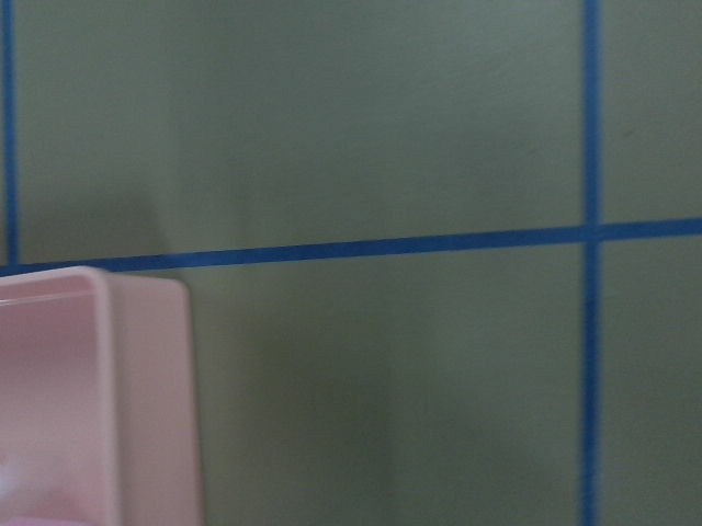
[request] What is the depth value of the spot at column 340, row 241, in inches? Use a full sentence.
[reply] The spot at column 340, row 241 appears at a camera distance of 13.0 in.
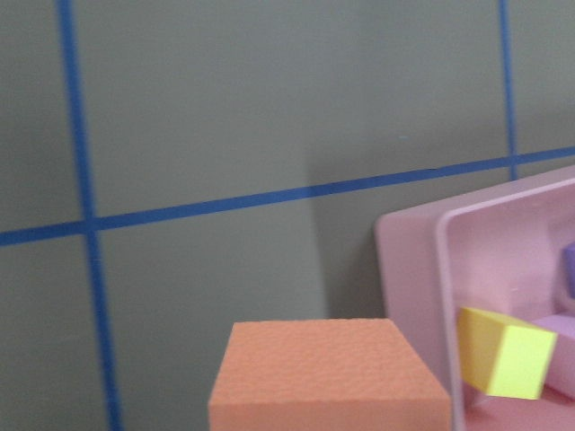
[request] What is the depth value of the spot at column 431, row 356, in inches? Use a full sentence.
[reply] The spot at column 431, row 356 appears at a camera distance of 11.6 in.
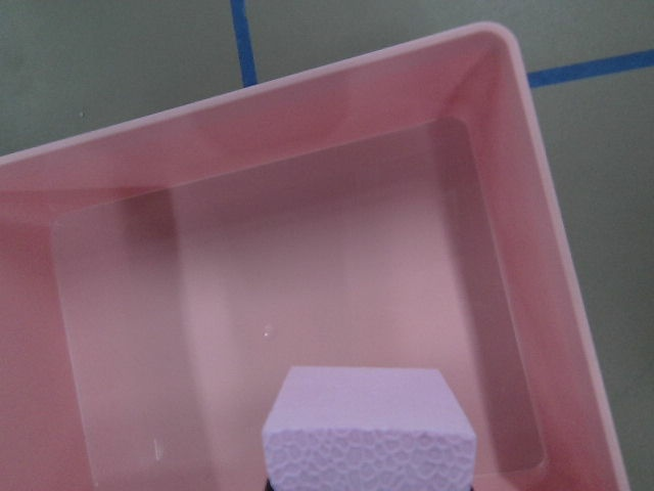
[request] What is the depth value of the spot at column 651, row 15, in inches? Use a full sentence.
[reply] The spot at column 651, row 15 appears at a camera distance of 11.0 in.
